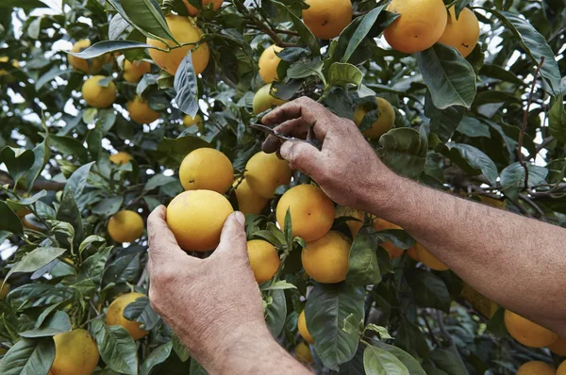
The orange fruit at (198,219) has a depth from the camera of 0.945 metres.
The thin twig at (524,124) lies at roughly 1.050 metres from the camera.
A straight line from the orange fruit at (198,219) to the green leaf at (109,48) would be 0.224 metres long.
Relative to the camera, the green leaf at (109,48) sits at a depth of 0.936 metres.
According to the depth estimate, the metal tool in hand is 0.999 metres from the camera.
